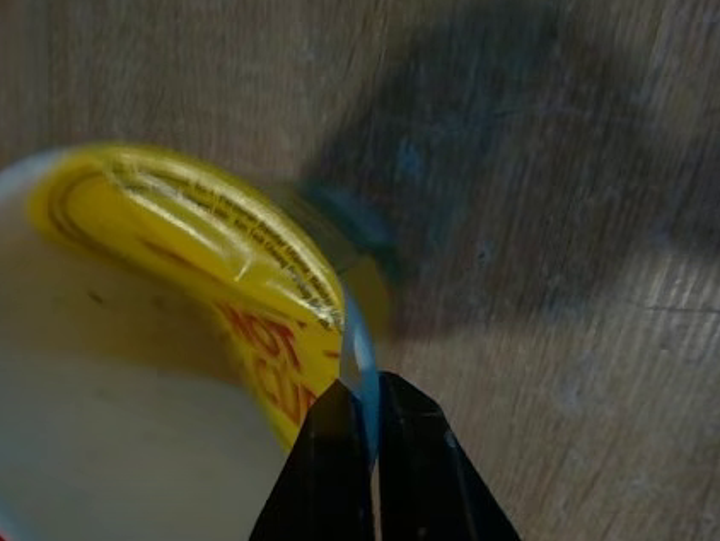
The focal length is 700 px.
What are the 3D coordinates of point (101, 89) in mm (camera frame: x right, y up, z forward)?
(-113, 79, 304)

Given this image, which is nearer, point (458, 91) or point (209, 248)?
point (209, 248)

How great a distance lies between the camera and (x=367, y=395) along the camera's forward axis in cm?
9.5

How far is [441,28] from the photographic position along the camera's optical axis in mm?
198

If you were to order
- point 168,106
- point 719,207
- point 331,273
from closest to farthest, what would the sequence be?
point 331,273, point 719,207, point 168,106

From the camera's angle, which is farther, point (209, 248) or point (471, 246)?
point (471, 246)

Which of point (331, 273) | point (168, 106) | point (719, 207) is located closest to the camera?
point (331, 273)

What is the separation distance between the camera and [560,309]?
0.621 feet

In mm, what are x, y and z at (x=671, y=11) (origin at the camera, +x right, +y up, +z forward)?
(69, 57, 162)

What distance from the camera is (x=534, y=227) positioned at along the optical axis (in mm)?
190

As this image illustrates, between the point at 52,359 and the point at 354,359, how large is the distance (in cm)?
8.8

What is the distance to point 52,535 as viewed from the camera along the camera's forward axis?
0.437 ft

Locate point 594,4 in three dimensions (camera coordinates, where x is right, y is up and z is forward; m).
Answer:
(0.055, 0.063, 0.172)

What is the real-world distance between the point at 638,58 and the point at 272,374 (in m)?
0.112

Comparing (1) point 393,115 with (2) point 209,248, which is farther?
(1) point 393,115

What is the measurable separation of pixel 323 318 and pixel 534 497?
0.377ft

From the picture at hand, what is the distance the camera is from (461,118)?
7.82 inches

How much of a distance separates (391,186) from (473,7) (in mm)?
55

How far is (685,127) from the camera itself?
0.164 m

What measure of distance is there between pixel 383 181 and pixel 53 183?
0.114m

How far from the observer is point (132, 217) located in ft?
0.435

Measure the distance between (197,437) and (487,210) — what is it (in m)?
0.100

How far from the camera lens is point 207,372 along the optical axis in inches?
6.74
